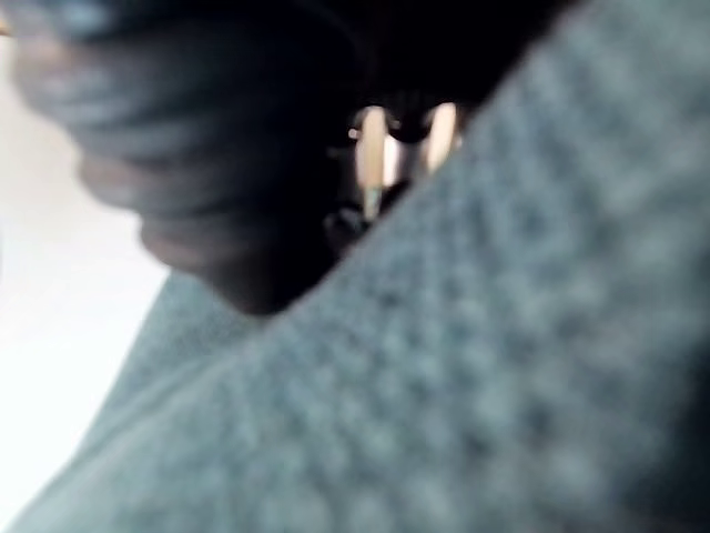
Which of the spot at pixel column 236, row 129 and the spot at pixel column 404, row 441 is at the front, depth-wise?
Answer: spot at pixel column 236, row 129
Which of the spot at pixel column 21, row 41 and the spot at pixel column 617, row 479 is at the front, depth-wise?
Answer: spot at pixel column 21, row 41
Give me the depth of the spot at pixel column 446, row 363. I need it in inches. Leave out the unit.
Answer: 3.2
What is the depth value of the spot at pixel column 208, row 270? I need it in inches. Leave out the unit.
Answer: 2.5
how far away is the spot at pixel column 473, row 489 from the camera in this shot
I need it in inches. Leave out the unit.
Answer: 2.7
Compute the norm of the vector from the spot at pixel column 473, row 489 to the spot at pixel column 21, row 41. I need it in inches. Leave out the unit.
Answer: 4.3
